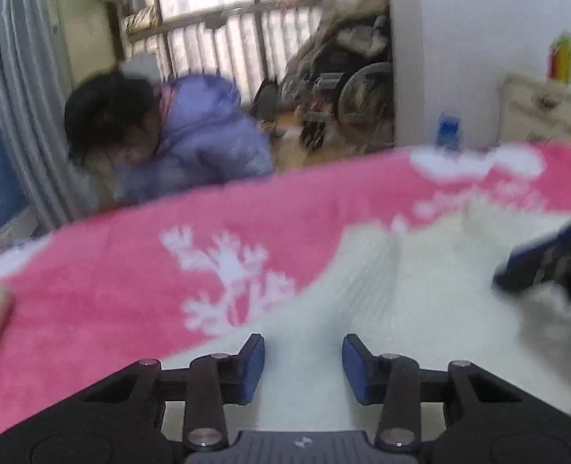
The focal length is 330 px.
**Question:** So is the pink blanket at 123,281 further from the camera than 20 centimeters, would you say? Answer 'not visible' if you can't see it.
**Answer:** yes

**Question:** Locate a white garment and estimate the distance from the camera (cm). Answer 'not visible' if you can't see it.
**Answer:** 387,297, 18.4 centimeters

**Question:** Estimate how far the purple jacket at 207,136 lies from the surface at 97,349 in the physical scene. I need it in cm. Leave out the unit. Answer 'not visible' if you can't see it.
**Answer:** 59.2

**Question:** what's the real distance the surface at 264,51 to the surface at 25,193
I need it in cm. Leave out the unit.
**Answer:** 232.0

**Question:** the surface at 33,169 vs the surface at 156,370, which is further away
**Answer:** surface at 33,169

